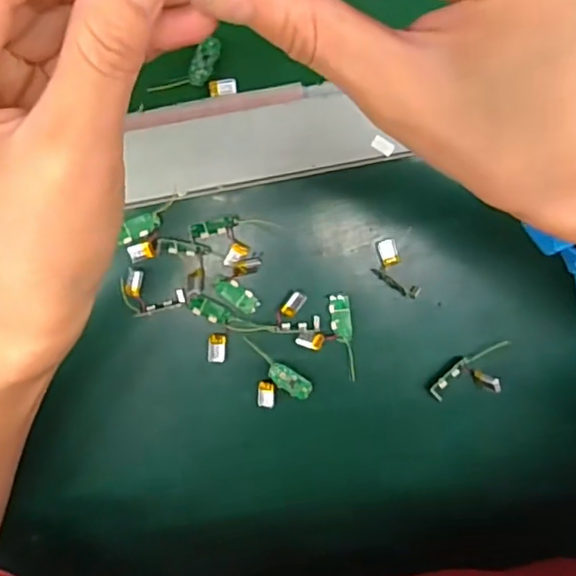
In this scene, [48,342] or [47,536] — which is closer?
[48,342]

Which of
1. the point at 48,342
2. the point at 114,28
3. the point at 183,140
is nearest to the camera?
the point at 114,28

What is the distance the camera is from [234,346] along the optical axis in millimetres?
356

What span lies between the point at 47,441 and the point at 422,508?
0.22 m

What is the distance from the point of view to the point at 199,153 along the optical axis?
0.35 m

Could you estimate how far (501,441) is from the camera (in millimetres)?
362

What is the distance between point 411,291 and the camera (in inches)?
14.01

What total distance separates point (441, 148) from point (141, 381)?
0.24 metres

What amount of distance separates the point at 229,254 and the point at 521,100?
8.57 inches

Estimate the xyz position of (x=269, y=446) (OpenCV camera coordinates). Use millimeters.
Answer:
(-11, 94, 361)

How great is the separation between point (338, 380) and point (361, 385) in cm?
1.4

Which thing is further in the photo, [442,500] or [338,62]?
[442,500]

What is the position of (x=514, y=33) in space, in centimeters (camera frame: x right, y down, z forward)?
(5.1, -5.7, 13.9)

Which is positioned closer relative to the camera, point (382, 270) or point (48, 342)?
point (48, 342)

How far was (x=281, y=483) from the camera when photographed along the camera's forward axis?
362mm

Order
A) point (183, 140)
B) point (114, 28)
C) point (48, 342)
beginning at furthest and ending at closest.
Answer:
point (183, 140), point (48, 342), point (114, 28)

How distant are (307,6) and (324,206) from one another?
20.0 cm

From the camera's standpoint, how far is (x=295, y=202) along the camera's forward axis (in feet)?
1.15

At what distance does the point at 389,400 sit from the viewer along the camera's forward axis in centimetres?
36.2

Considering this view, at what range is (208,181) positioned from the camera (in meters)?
0.35

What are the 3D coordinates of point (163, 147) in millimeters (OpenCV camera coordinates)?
(-69, -78, 342)

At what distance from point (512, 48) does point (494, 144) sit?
27 mm

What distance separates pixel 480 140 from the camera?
162 millimetres
